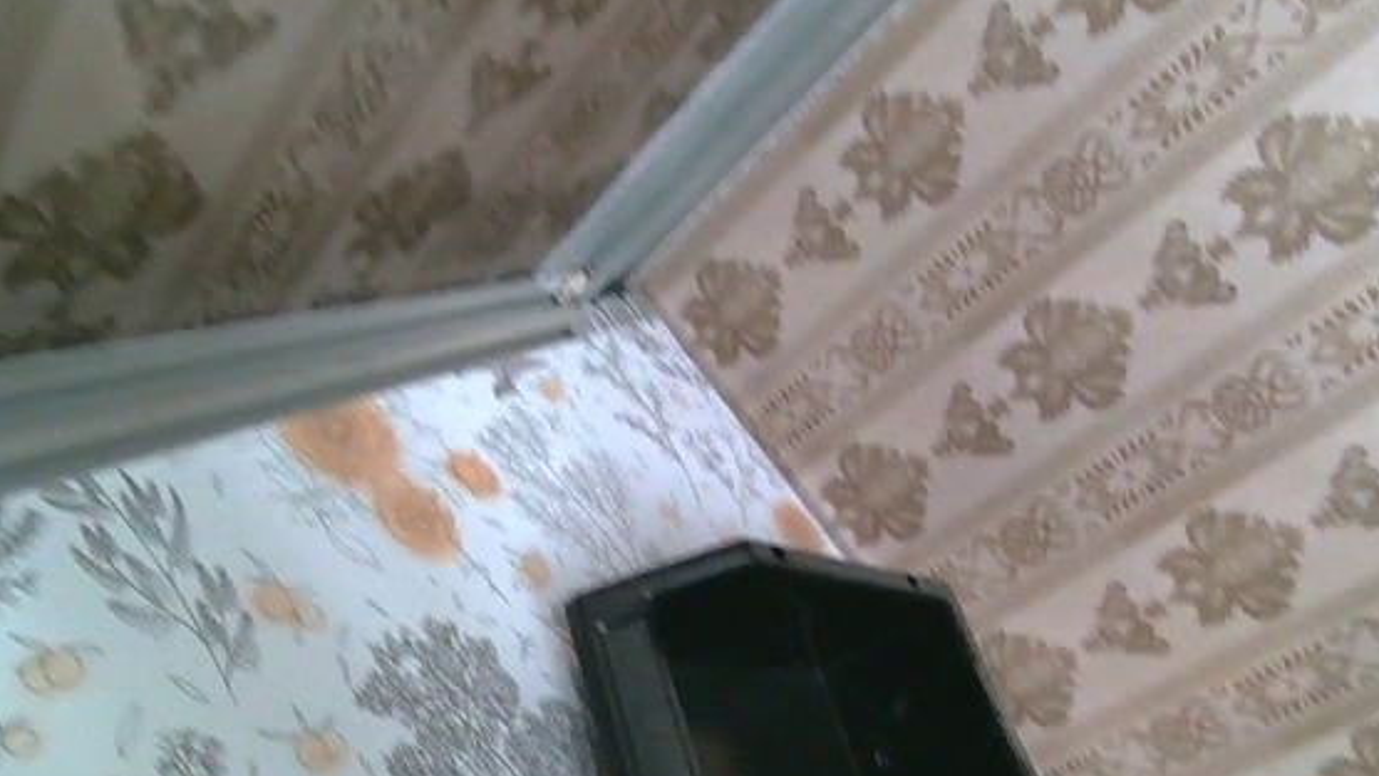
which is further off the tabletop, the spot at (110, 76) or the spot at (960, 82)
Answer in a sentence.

The one that's higher is the spot at (960, 82).

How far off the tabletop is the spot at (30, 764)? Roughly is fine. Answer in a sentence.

Relative to the tabletop, the height of the spot at (30, 764) is 0 cm.

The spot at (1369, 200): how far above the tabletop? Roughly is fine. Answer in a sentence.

Relative to the tabletop, the height of the spot at (1369, 200) is 31 cm.

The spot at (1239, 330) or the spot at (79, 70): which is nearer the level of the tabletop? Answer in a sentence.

Of the spot at (1239, 330) and the spot at (79, 70), the spot at (79, 70) is lower.

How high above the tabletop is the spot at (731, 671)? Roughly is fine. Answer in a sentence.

Relative to the tabletop, the height of the spot at (731, 671) is 0 cm.

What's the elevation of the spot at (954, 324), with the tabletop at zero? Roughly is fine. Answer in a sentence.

Relative to the tabletop, the height of the spot at (954, 324) is 12 cm.

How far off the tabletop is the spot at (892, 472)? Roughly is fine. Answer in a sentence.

The spot at (892, 472) is 4 cm above the tabletop.

